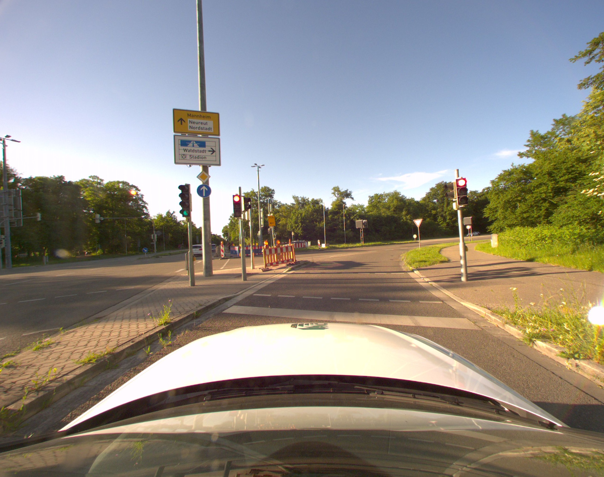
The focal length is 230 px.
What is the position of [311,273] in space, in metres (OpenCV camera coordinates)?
(0.21, 1.53, 9.60)

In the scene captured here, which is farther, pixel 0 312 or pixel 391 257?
pixel 391 257

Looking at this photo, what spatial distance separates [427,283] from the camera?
7.22 metres

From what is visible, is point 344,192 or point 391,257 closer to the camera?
point 391,257

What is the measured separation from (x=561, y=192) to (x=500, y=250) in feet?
46.7

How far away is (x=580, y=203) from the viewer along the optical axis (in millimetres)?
12165

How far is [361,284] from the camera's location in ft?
23.8

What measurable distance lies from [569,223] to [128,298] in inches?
775

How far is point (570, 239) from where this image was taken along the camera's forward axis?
10.3m

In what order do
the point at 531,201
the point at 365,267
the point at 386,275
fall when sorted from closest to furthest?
the point at 386,275, the point at 365,267, the point at 531,201

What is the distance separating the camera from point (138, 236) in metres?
67.2

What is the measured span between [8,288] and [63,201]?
163 feet

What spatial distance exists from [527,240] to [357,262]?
9778 millimetres

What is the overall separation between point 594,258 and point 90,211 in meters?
75.6

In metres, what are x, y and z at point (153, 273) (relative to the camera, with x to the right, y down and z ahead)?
(-8.16, 1.91, 12.08)

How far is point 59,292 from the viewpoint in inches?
305

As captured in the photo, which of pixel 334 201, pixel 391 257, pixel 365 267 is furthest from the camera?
pixel 334 201

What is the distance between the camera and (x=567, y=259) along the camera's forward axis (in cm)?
788

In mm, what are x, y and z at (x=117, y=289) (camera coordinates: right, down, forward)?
(-6569, 1788, 7867)

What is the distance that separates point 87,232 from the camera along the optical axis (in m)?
50.9

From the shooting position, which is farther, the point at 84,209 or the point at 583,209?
the point at 84,209

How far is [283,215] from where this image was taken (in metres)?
63.0

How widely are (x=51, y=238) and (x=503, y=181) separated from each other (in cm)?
6868
